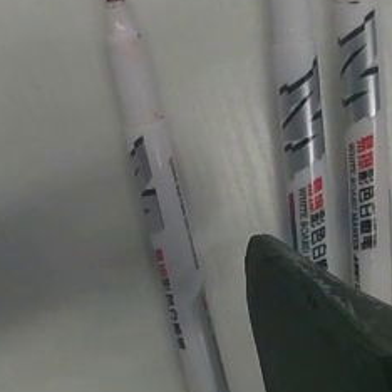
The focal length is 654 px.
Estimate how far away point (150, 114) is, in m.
0.157
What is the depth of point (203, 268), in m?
0.171
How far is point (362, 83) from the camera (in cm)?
15.4
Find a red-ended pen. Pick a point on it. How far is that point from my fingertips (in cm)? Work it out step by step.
Where the fingertips would meet: pixel (71, 251), depth ≈ 14.8 cm
Red-ended pen: pixel (166, 220), depth ≈ 16.2 cm
Ahead = object depth - fingertip depth = 16.2 - 14.8 = 1.4 cm
Right of the fingertips ≈ 2.3 cm
Down from the fingertips ≈ -0.5 cm
Straight-line distance = √(ahead² + right² + down²) = √(1.4² + 2.3² + (-0.5)²) = 2.7 cm
